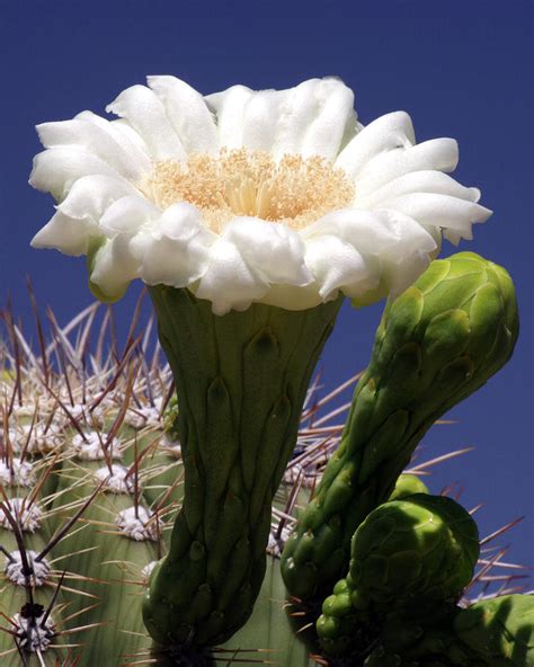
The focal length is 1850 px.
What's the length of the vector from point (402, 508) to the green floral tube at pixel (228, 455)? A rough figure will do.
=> Around 4 centimeters.
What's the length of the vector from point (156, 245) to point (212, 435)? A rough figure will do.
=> Around 5 centimeters.
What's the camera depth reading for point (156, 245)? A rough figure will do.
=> Around 35 centimeters.
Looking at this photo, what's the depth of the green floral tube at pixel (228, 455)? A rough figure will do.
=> Around 38 centimeters.
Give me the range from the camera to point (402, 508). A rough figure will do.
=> Around 39 centimeters.
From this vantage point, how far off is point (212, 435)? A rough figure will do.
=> Around 37 centimeters.
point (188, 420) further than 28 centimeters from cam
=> Yep.
